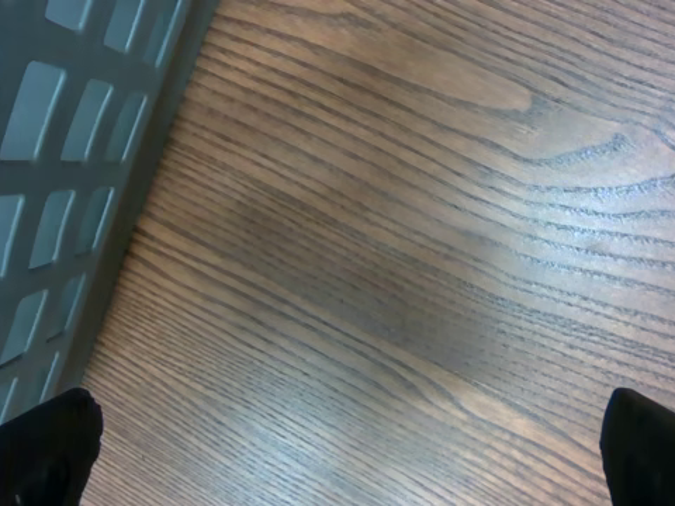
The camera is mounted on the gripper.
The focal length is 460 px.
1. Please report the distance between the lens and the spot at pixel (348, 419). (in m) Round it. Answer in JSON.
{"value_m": 0.22}
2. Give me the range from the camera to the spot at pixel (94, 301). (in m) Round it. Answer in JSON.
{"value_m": 0.21}
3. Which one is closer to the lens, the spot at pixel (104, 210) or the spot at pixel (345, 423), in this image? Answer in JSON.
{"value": "spot at pixel (104, 210)"}
